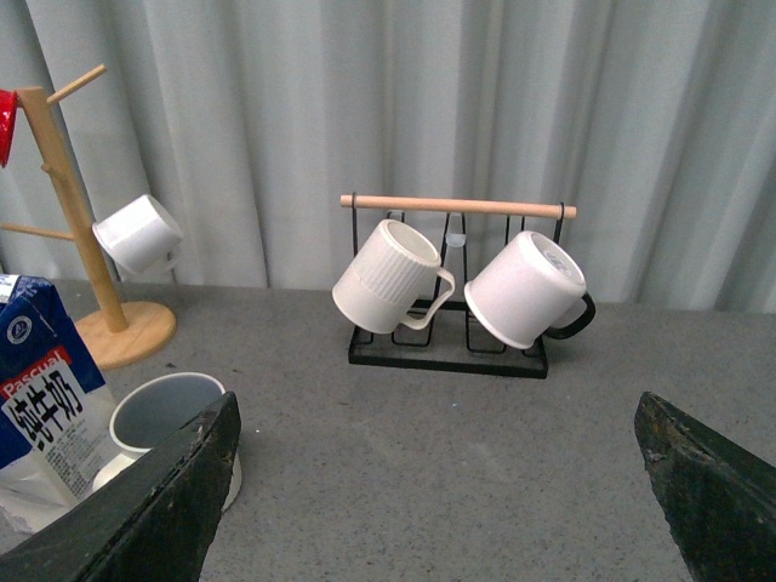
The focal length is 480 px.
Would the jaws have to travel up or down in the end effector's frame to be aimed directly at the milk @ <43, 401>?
Shift down.

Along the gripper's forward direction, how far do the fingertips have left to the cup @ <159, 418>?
20.9cm forward.

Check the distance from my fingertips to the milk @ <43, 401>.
31.0cm away.

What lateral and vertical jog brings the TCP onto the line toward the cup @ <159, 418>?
You'd go 19.4cm left and 20.9cm down.

